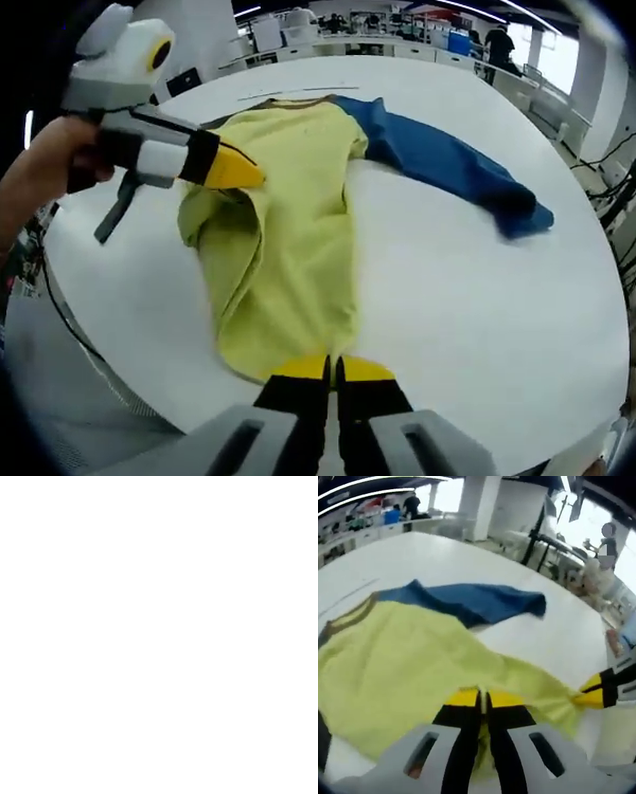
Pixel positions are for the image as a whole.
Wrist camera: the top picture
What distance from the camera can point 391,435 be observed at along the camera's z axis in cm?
4.3

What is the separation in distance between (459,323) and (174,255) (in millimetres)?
249

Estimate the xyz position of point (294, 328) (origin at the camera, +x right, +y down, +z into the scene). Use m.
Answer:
(-0.014, 0.053, 0.123)

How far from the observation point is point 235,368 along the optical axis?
117mm

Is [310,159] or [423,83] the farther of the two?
[423,83]

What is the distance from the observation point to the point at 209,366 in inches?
4.87

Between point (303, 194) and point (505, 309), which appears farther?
point (303, 194)

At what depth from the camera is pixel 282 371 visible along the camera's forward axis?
0.277 ft

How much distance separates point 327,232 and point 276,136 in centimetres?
18.6

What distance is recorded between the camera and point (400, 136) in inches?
9.56

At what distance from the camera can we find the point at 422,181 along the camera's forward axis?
199 mm

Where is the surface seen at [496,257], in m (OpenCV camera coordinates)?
(0.145, 0.014, 0.139)

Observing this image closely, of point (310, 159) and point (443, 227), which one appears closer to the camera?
point (443, 227)

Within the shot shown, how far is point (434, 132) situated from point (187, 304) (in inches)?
13.45

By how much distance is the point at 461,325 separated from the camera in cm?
11.7

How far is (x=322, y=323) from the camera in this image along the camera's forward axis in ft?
0.404

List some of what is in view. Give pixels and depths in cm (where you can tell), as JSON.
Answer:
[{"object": "blue sleeve", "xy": [448, 170], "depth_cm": 20.2}, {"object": "grey sleeve", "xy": [113, 209]}, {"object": "garment", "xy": [299, 233], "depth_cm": 16.2}, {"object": "bench", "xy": [479, 296], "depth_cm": 12.5}]

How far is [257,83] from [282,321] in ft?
2.297
